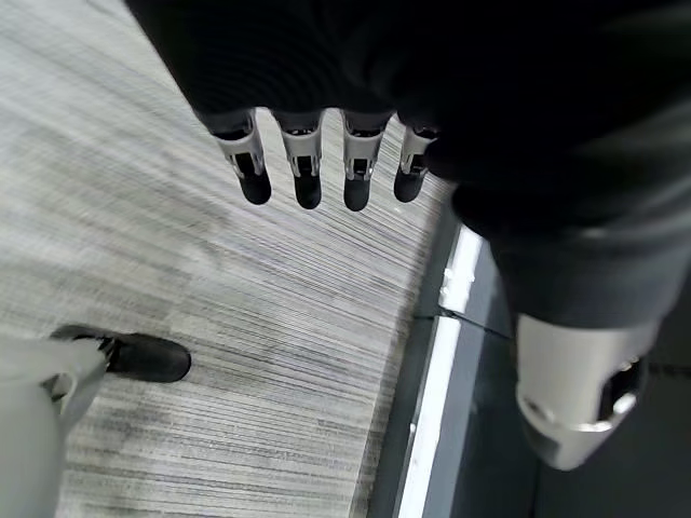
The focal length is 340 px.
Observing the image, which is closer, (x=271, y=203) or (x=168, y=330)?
(x=168, y=330)

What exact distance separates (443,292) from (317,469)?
395 millimetres

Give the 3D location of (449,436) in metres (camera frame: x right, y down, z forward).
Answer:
(0.163, 0.269, 0.575)

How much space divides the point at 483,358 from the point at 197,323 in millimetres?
502

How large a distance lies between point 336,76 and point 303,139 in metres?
0.091

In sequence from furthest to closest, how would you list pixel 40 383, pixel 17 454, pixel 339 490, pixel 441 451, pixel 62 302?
1. pixel 339 490
2. pixel 441 451
3. pixel 62 302
4. pixel 40 383
5. pixel 17 454

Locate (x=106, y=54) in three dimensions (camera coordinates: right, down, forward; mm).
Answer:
(-379, -343, 520)

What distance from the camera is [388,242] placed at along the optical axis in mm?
720

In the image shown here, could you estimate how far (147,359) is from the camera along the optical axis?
493 millimetres

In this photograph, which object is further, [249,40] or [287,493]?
[287,493]

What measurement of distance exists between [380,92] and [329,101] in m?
0.024

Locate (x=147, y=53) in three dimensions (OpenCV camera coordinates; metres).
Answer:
(-0.330, -0.360, 0.546)

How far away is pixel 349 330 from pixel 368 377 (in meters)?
0.103

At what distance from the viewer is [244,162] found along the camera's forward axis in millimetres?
157

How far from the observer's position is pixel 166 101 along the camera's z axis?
55.1 centimetres

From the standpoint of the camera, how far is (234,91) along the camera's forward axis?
0.259 feet

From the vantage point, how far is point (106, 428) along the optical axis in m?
0.488

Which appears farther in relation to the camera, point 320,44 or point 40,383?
point 40,383

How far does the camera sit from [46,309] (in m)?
0.467

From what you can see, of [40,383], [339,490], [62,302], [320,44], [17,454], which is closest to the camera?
[320,44]

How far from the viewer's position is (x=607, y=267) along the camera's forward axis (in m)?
0.046

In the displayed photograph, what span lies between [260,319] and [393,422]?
32.4 centimetres

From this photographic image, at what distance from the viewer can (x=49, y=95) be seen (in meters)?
0.485
